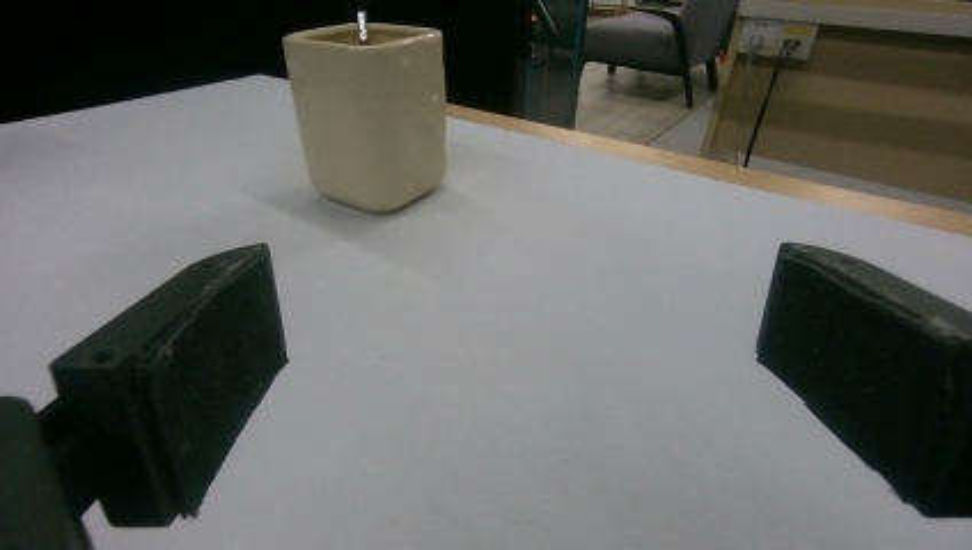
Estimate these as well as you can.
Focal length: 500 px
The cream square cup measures nine centimetres across.
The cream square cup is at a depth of twenty-nine centimetres.
